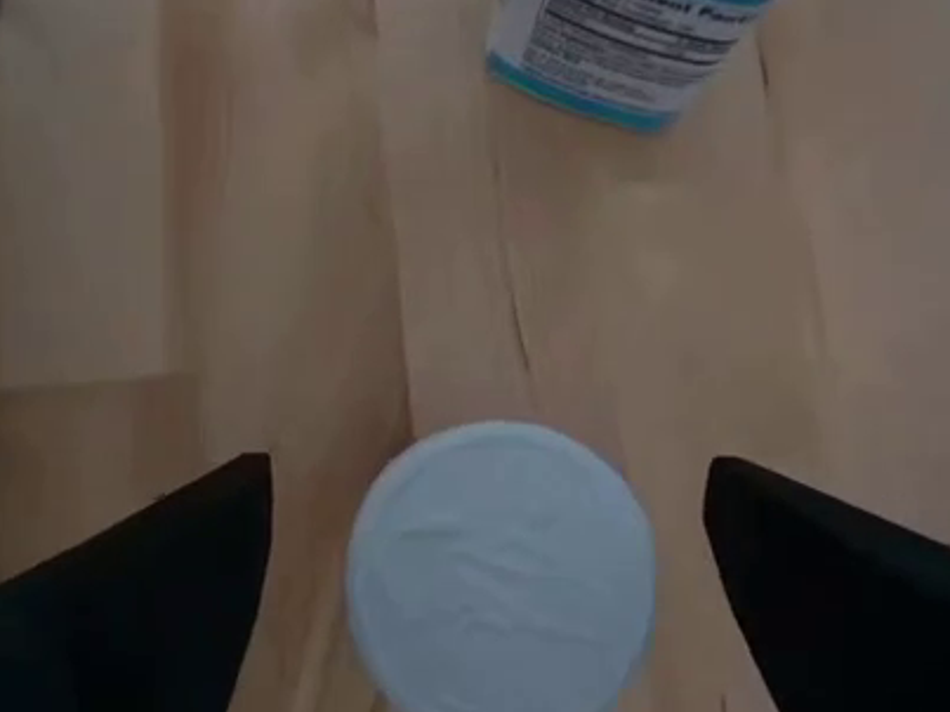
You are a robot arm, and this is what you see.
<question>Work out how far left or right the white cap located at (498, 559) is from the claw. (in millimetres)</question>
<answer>left by 3</answer>
